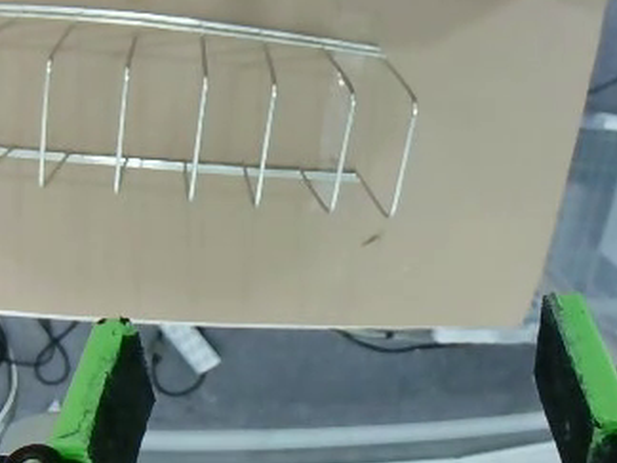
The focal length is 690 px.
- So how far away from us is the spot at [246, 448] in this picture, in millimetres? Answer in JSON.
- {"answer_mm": 1656}
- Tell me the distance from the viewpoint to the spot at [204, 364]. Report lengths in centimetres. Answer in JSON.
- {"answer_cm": 154.8}
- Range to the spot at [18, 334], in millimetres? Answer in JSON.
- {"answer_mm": 1451}
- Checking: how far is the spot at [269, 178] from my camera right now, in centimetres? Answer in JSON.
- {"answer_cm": 44.7}
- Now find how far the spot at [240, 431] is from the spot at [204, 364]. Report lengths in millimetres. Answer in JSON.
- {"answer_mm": 234}
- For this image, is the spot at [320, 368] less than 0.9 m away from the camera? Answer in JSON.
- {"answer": false}
